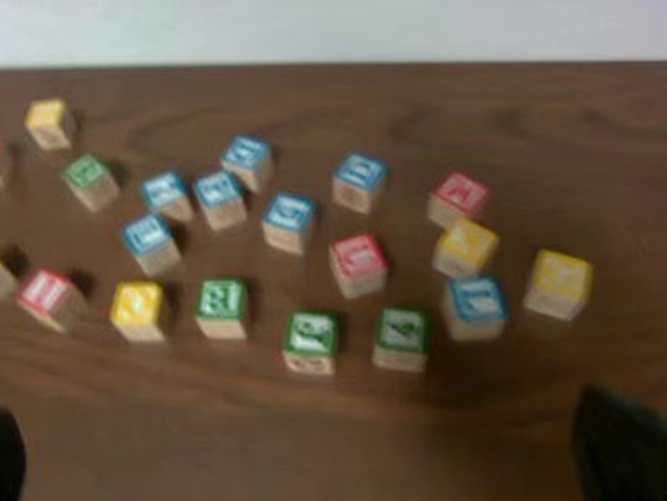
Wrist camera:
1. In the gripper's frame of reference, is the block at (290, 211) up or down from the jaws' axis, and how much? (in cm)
down 7.4
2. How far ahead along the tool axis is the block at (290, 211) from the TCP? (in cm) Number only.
30.7
